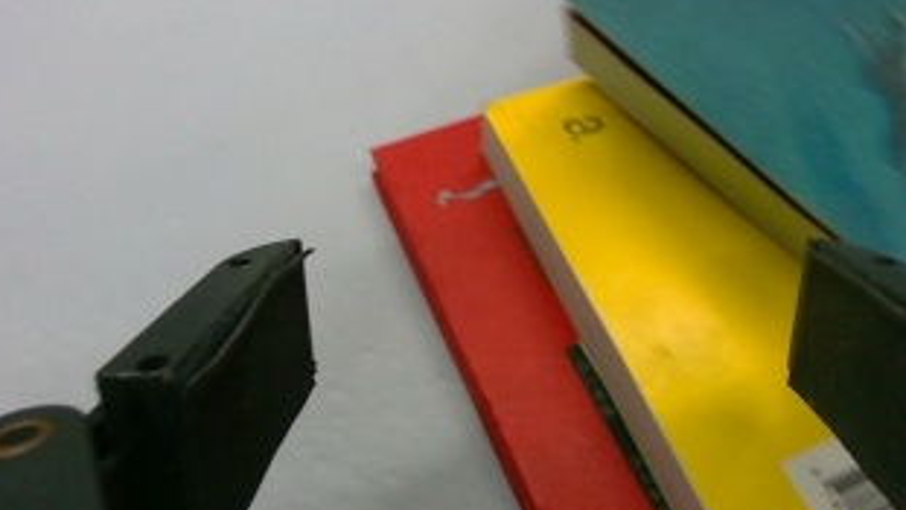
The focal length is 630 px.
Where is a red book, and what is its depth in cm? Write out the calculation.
Position in the image: (499, 313)
Endpoints: (474, 392), (573, 343)
Apparent span = √((573 - 474)² + (392 - 343)²) = 110 px
Actual span ≈ 2.3 cm
Distance = focal length · actual span / apparent span = 630 · 2.3 / 110 = 13.2 cm
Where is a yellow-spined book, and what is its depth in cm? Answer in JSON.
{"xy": [674, 278], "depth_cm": 12.5}
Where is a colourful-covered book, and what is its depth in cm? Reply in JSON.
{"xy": [872, 80], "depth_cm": 12.3}
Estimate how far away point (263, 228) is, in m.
0.17
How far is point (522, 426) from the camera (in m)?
0.12
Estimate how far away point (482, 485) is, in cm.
12.8
